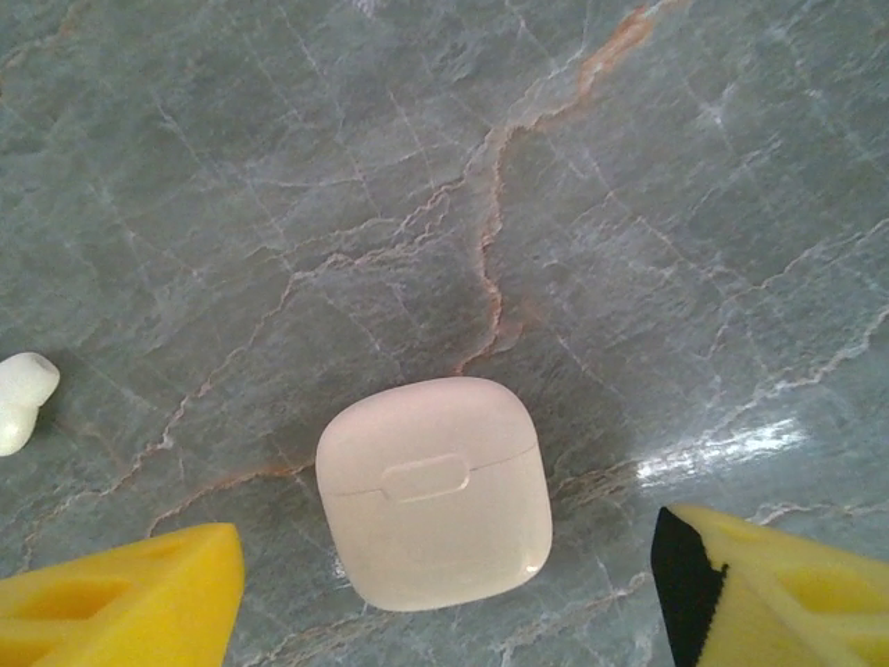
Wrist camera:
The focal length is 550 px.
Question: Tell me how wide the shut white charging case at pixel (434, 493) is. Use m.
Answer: 0.044 m

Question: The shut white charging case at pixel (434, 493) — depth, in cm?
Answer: 10.4 cm

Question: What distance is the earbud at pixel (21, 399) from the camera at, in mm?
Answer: 118 mm

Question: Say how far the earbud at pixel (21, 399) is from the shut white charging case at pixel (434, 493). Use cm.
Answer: 9.3 cm

